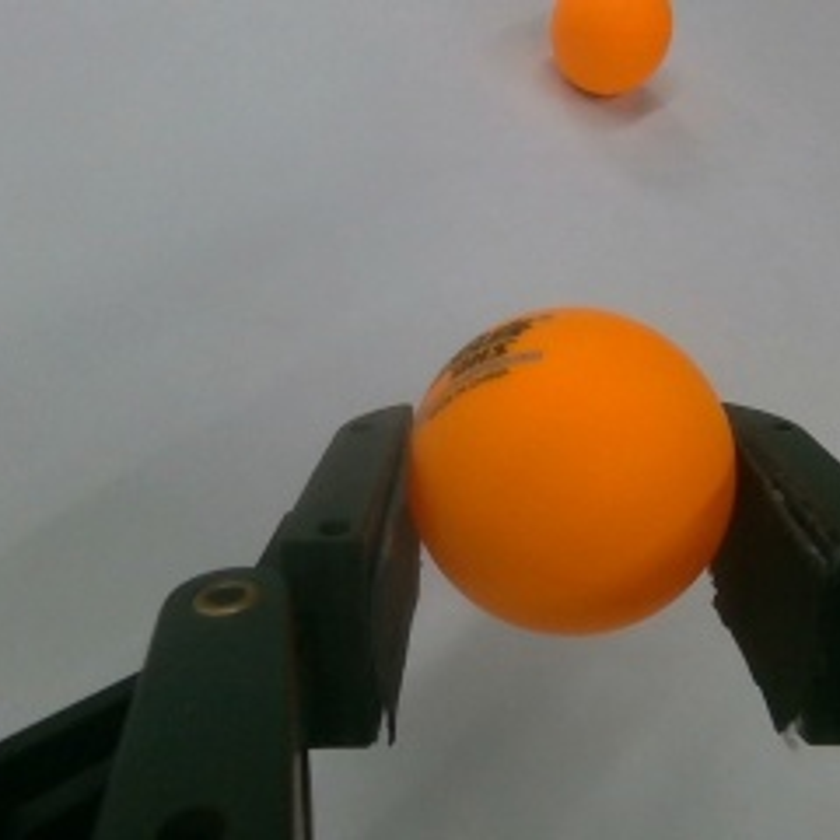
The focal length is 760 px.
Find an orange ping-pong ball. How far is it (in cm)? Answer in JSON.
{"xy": [572, 470], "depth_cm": 6.9}
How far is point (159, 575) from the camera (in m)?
0.155
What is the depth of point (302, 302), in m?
0.196
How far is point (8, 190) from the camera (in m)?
0.195
